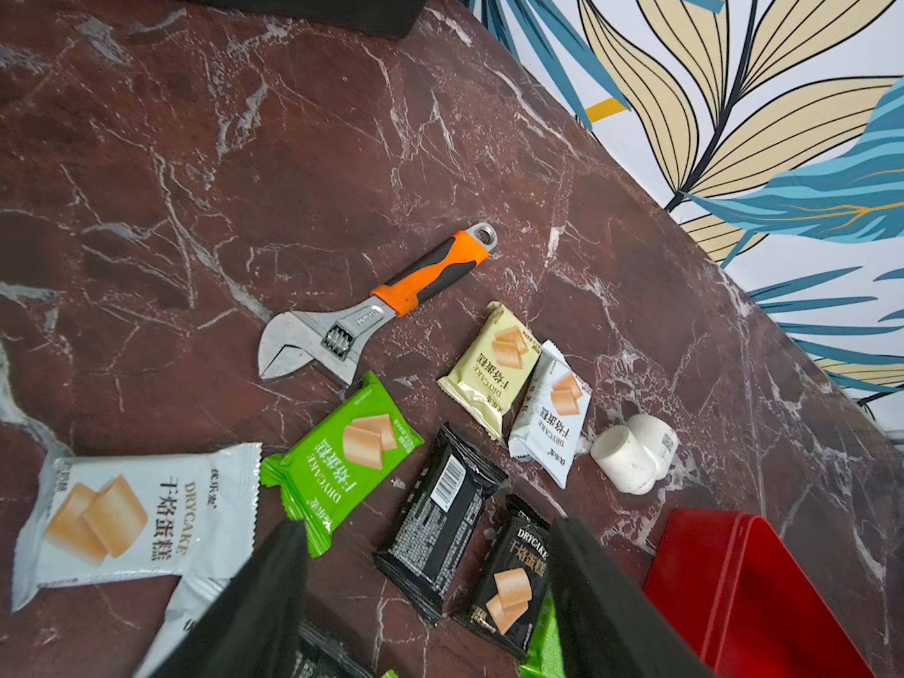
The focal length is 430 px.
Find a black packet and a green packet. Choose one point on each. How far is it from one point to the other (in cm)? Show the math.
Black packet: at (417, 559), depth ~ 23.2 cm
Green packet: at (358, 445), depth ~ 23.6 cm
Offset across the image ~ 6.5 cm
Depth offset = 23.6 - 23.2 = 0.4 cm
Straight-line distance = sqrt(offset across the image**2 + depth offset**2) = sqrt(6.5**2 + 0.4**2) = 6.5 cm
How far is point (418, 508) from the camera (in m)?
0.240
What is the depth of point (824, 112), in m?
0.403
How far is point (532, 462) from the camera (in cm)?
30.5
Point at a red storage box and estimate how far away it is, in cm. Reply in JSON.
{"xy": [728, 586], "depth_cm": 28.0}
